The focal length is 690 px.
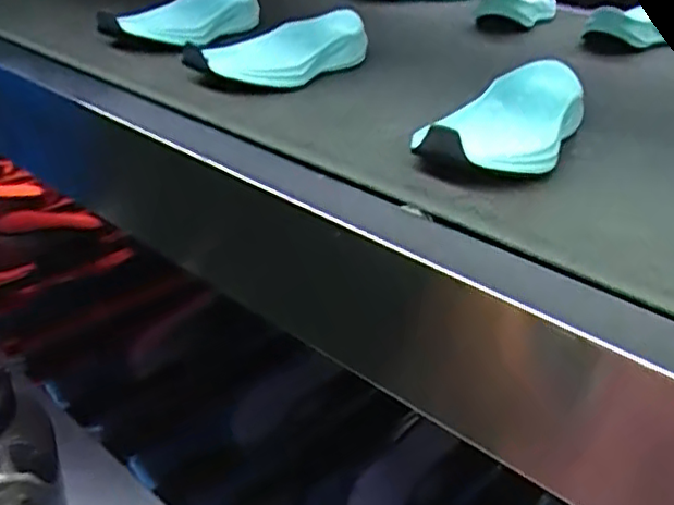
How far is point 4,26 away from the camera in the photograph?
663mm

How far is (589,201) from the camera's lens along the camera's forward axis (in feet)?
1.426

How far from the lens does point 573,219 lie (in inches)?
16.30

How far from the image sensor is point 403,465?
791 mm

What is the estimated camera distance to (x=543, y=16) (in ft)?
3.048

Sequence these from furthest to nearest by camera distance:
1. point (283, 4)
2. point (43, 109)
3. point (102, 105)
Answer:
1. point (283, 4)
2. point (43, 109)
3. point (102, 105)

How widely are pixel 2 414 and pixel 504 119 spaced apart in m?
0.448

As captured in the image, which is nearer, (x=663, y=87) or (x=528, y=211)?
(x=528, y=211)

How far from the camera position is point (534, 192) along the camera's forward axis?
44.0 centimetres

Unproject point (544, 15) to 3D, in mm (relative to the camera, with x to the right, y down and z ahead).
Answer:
(280, -319, 935)

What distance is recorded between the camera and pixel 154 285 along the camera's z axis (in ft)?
3.840

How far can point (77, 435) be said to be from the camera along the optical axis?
2.592 ft

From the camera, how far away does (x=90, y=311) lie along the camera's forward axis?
3.851 feet

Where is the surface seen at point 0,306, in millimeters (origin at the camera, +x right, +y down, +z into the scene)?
(-565, 90, 1165)

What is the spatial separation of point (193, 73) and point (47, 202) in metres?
0.882

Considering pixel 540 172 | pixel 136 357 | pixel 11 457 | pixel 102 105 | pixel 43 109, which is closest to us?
pixel 540 172

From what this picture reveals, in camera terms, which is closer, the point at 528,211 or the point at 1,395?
the point at 528,211

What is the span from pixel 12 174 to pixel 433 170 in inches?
49.36

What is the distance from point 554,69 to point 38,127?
0.454 metres

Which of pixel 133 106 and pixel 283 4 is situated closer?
pixel 133 106

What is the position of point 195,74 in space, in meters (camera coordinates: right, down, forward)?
(-0.122, -0.154, 0.599)

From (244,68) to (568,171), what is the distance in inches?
10.77

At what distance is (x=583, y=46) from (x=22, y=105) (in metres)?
0.616
